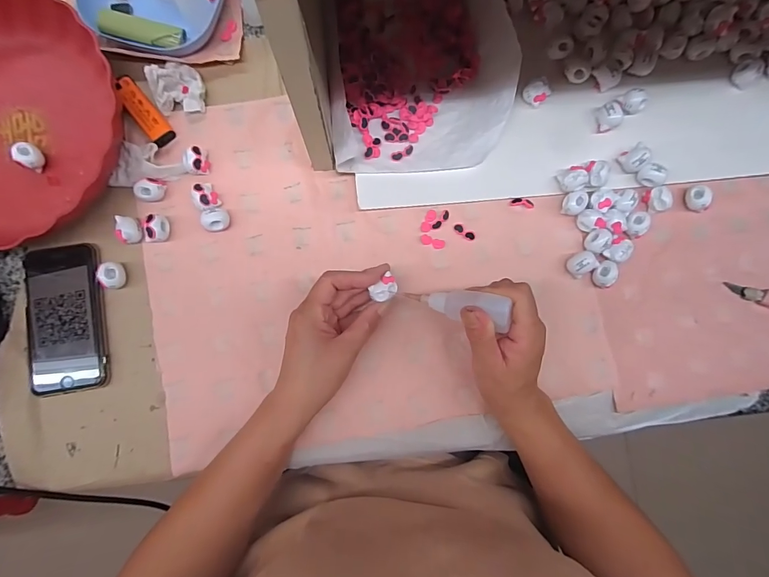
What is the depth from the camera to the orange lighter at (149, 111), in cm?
38.8
